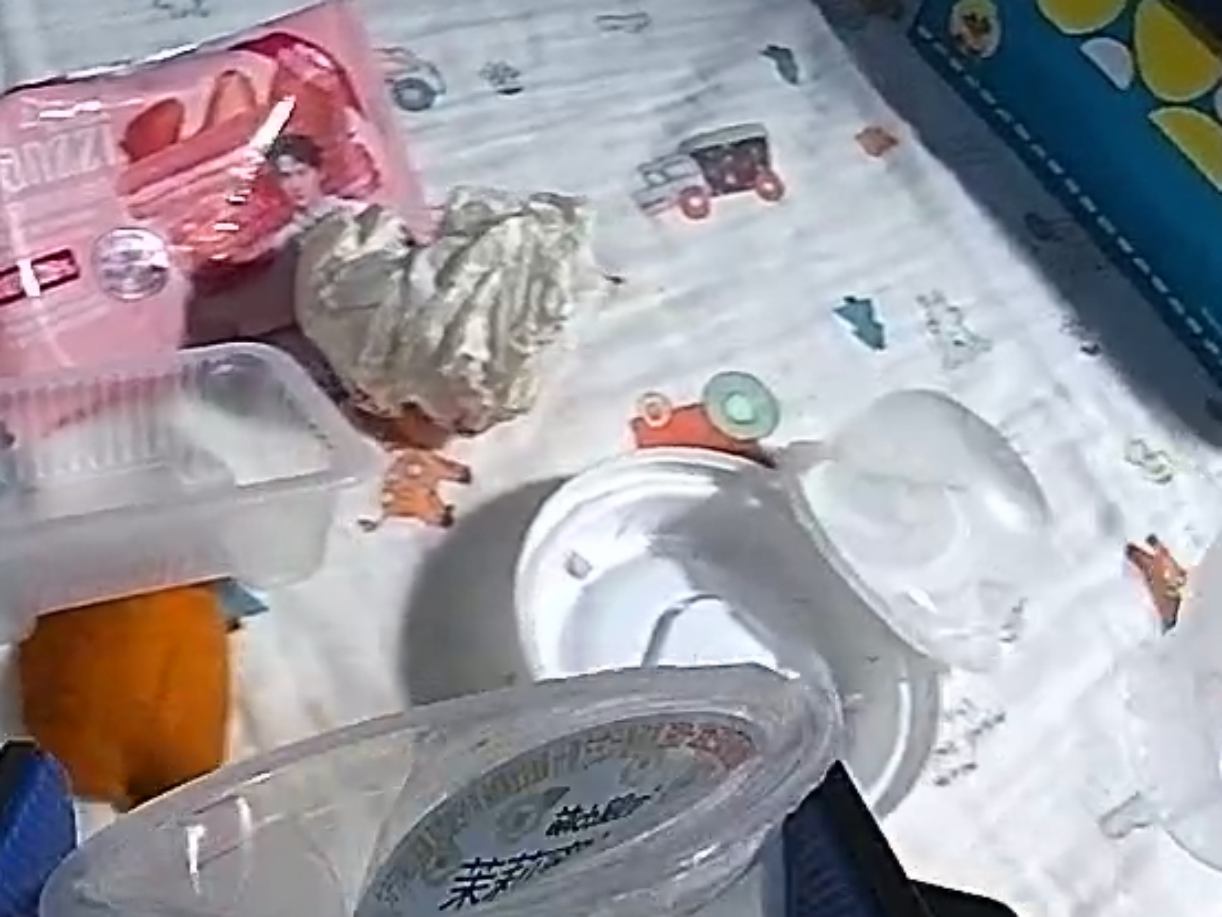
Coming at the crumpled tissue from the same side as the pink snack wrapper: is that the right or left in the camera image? left
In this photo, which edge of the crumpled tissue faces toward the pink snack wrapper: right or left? left
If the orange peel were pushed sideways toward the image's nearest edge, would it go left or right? left
